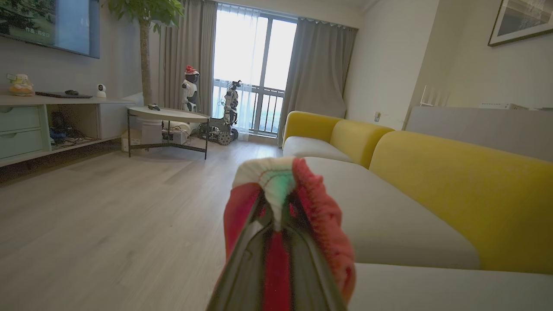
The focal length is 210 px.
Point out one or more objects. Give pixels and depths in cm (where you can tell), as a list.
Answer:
- seat [380,216]: 83.1 cm
- TV cabinet [26,130]
- low table [168,114]: 211.6 cm

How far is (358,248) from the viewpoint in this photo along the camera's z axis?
2.153 feet

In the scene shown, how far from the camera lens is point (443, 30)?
5.902 feet

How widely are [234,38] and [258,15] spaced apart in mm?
555

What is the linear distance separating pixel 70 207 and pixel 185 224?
2.183 feet

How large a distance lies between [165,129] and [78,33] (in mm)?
1186

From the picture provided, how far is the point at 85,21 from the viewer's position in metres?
1.960

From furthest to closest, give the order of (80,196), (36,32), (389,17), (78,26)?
1. (389,17)
2. (78,26)
3. (36,32)
4. (80,196)

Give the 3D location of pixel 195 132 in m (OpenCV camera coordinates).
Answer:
(-1.357, -0.381, 3.608)

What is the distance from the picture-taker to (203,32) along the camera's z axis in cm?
346.7

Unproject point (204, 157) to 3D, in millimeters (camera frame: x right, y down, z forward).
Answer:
(-842, 30, 2524)

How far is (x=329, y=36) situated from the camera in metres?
3.585

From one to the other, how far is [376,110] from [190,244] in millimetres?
2342

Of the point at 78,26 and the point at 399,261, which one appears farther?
the point at 78,26

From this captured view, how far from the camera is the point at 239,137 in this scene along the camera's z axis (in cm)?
392.7

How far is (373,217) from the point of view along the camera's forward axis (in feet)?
2.650

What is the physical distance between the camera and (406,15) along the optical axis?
2.215 metres

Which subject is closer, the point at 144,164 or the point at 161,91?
the point at 144,164
